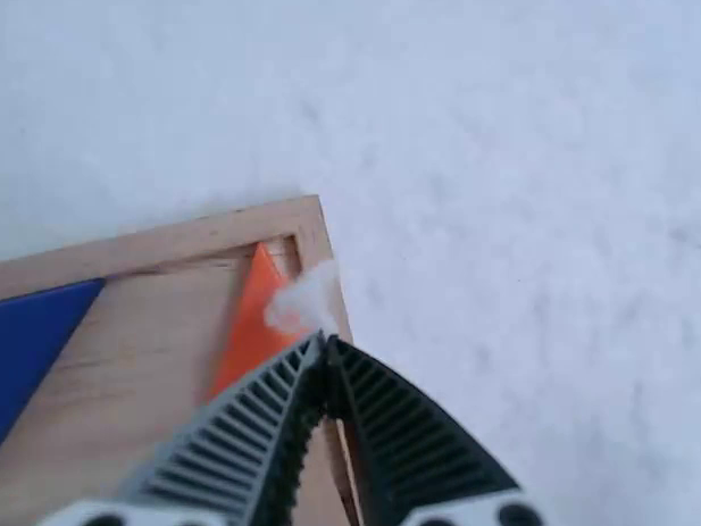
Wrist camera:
Prompt: At what distance from the camera does pixel (31, 285) appear?
[a] 0.568 meters [b] 0.285 meters [c] 0.072 meters [d] 0.143 meters
Response: d

Prompt: How much distance lies between pixel (31, 285) and pixel (624, 286), point to point?
[a] 0.186 meters [b] 0.380 meters
Response: a

Prompt: Please report the distance between the lens and pixel (624, 286).
[a] 0.339 meters [b] 0.648 meters [c] 1.240 meters [d] 0.177 meters
Response: d

Prompt: Can you tell how far pixel (426, 383) is from the camera?
[a] 0.101 meters [b] 0.162 meters [c] 0.261 meters
Response: b

Prompt: how far away is pixel (522, 276) from the camera in this shot
[a] 0.346 meters [b] 0.243 meters [c] 0.171 meters
Response: c

